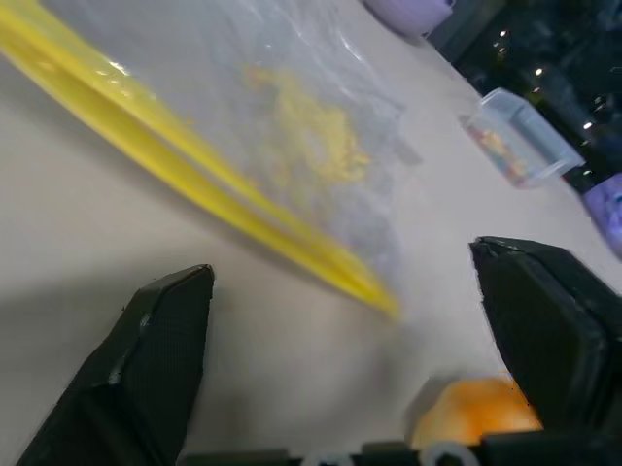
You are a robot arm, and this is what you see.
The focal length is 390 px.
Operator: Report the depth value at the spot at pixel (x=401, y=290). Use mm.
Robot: 164 millimetres.
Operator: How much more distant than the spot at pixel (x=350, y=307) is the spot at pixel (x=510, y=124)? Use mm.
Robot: 274 millimetres.
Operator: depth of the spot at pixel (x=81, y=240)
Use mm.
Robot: 97 millimetres.
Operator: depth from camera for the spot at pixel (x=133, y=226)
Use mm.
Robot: 107 millimetres.
